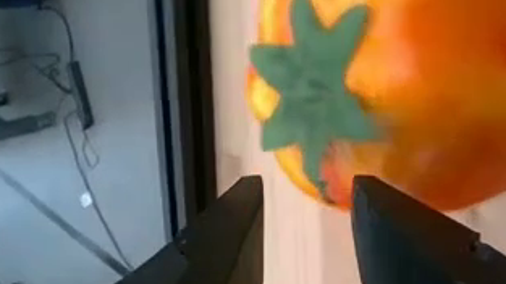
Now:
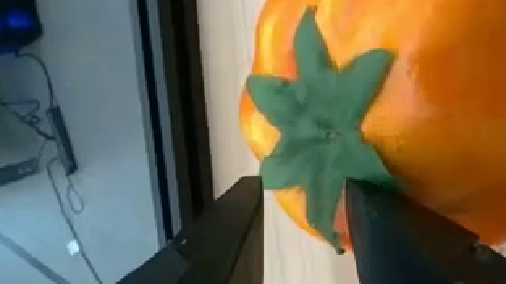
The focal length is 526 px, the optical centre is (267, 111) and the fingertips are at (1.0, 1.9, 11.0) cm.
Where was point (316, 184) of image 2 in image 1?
[310, 141]
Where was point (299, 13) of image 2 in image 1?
out of view
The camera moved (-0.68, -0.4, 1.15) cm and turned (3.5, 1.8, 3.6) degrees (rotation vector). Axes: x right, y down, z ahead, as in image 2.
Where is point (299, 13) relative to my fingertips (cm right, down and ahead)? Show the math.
In image 1: out of view, so can't triangulate
Estimated depth: about 11.6 cm
Right of the camera = (x - centre x) * depth / focal length = (299 - 267) * 11.6 / 526 = 0.7 cm
Down from the camera = (y - centre y) * depth / focal length = (13 - 111) * 11.6 / 526 = -2.2 cm
From the fingertips = (right, down, depth) - fingertips = (0.7, -2.2, 11.6) - (1.0, 1.9, 11.0) = (-0.3, -4.1, 0.6) cm
Would the fingertips close on that exact spot? no
